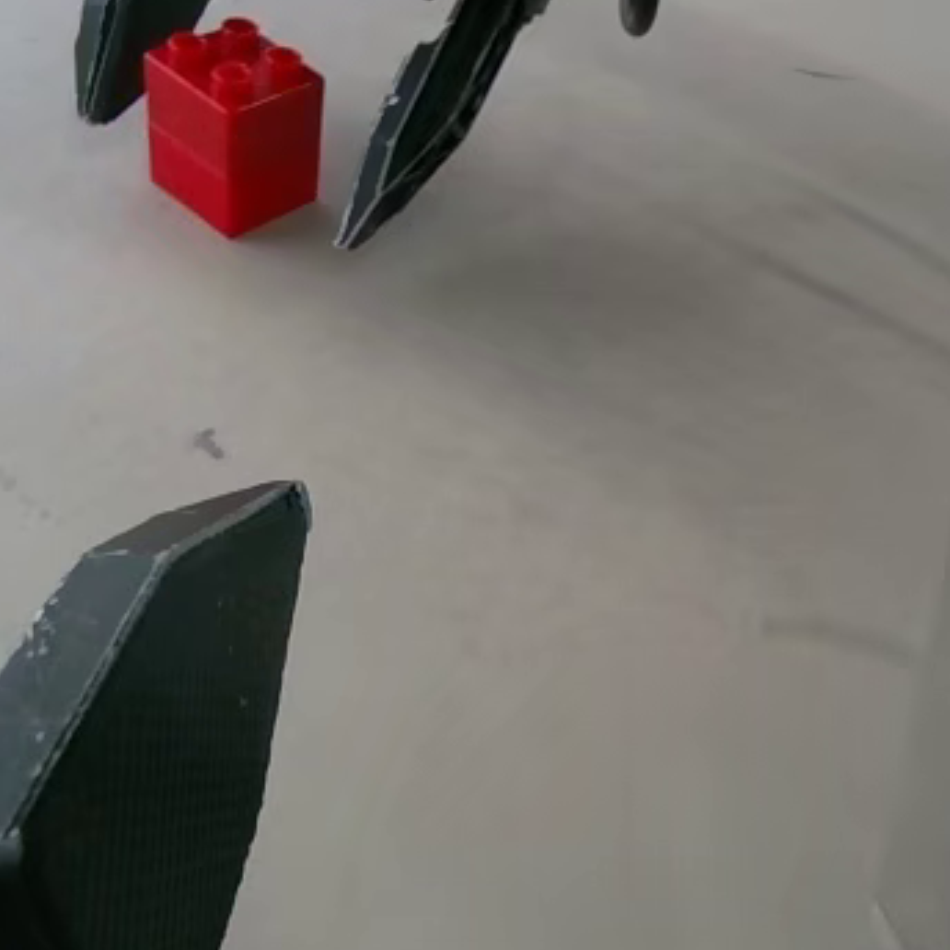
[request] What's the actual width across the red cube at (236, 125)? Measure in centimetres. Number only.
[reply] 4.2
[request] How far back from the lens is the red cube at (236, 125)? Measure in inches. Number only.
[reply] 10.0
